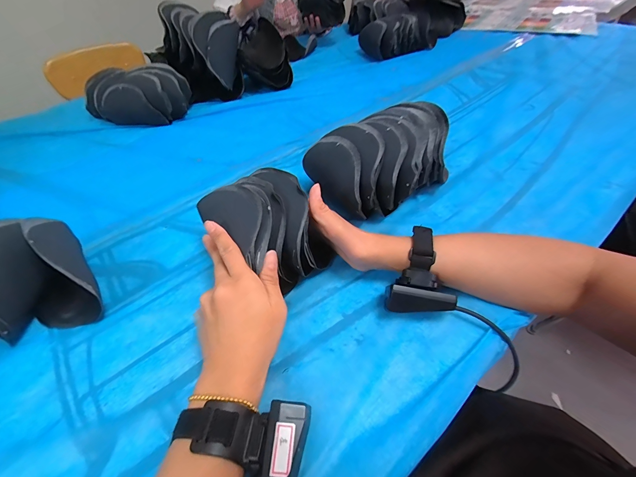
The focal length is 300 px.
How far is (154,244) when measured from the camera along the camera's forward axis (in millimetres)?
450

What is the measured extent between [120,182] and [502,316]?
65.3cm

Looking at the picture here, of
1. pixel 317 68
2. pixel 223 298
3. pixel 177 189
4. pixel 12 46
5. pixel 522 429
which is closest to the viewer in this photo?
pixel 223 298

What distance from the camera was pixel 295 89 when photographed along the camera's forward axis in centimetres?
84.7

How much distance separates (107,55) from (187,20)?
2.750 feet

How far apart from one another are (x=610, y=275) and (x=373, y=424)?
0.852 ft

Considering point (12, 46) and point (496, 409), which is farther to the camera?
point (12, 46)

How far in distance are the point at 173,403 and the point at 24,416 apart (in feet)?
0.490

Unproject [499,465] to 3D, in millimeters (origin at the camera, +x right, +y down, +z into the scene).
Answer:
(226, 284, 373)

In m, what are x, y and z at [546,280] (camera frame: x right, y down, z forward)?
(0.224, 0.041, 0.293)

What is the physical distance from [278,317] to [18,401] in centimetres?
28.4

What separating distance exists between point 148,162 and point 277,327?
0.502 metres

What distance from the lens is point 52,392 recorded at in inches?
12.19

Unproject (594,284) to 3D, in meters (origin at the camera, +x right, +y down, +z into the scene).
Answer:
(0.258, 0.043, 0.279)

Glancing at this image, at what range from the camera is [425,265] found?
1.063 ft

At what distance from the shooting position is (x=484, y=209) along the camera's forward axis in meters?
0.455

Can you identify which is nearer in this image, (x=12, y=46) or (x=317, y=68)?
(x=317, y=68)

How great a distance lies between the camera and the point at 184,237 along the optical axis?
0.453 m

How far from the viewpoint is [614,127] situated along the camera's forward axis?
598 mm

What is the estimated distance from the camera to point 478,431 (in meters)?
0.435

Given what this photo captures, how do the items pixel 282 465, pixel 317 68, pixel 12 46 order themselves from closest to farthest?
pixel 282 465, pixel 317 68, pixel 12 46

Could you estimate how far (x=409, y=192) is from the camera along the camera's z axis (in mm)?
411

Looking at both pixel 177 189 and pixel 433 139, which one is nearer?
pixel 433 139
